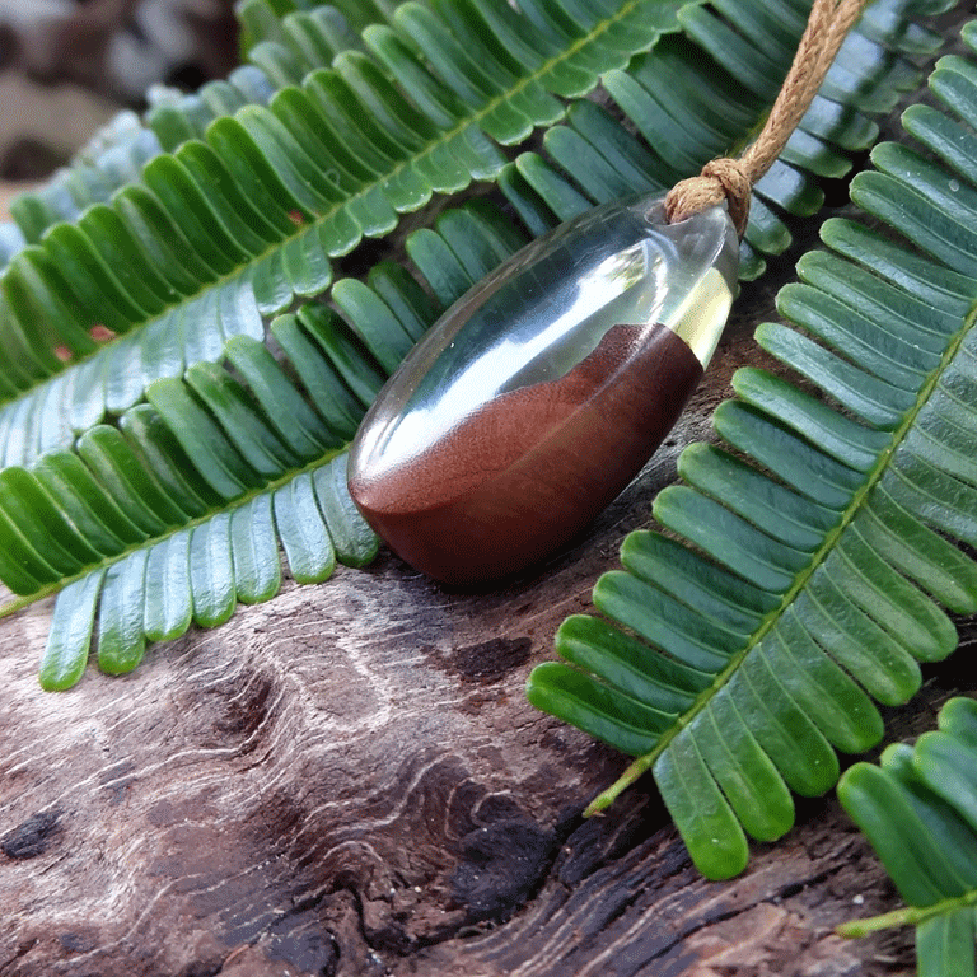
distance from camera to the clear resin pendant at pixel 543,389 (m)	0.11
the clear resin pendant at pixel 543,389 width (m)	0.02
